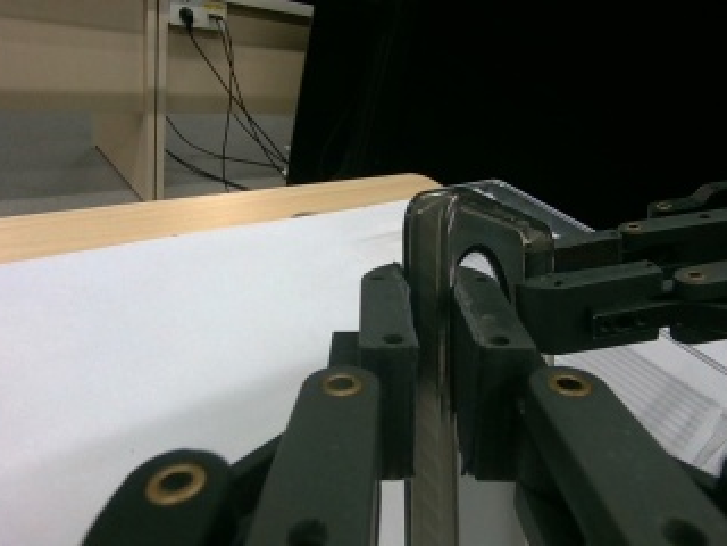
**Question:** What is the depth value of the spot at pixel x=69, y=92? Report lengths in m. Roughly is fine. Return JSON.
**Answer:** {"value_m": 1.41}

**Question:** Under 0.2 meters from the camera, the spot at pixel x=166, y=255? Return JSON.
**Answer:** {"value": false}

